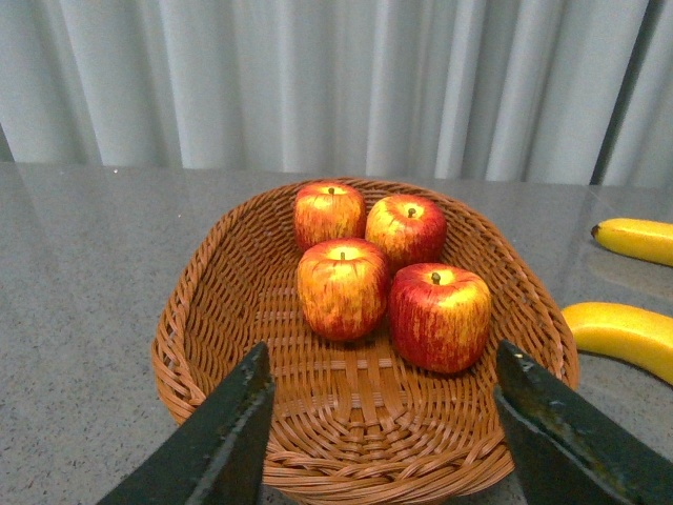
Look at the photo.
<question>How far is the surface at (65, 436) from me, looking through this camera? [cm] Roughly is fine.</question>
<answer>It's roughly 25 cm from the lens.</answer>
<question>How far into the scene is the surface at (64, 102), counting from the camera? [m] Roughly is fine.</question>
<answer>The depth is 0.67 m.</answer>
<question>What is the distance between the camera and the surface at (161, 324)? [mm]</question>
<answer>236 mm, roughly.</answer>
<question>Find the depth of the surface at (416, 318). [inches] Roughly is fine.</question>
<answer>10 in or so.</answer>
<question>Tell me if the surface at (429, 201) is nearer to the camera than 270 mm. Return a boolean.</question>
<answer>False</answer>
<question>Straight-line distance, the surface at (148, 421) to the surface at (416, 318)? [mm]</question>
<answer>Approximately 176 mm.</answer>
